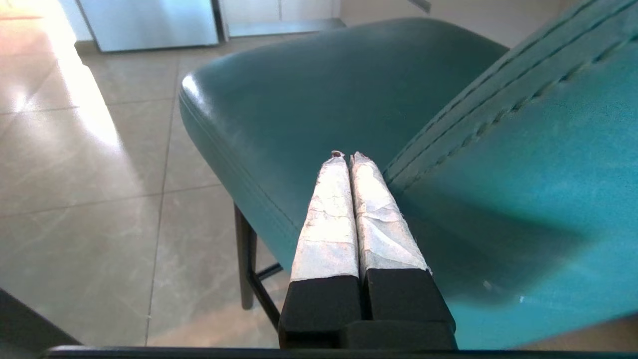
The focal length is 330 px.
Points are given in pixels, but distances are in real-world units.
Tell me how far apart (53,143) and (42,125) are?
15.2cm

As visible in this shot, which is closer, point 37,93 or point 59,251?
point 59,251

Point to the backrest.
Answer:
(523,164)

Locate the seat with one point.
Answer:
(308, 94)

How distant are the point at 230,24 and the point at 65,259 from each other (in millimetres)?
1520

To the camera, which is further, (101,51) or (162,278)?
(101,51)

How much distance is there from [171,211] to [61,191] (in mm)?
371

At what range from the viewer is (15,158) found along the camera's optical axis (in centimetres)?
111.1

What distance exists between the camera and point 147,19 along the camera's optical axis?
162.6 cm

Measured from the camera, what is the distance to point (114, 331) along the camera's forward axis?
2.416 ft

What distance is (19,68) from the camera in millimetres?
1568

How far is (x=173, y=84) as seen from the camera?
5.064 ft

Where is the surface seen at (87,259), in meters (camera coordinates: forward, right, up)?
(0.858, -0.620, -0.200)

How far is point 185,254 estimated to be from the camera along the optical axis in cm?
89.4

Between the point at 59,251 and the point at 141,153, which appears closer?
the point at 59,251

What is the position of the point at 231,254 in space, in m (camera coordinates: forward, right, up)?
(0.902, -0.244, -0.195)

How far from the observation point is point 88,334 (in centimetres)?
72.6

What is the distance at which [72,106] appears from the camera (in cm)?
136.4

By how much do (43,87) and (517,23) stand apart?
1.857 meters
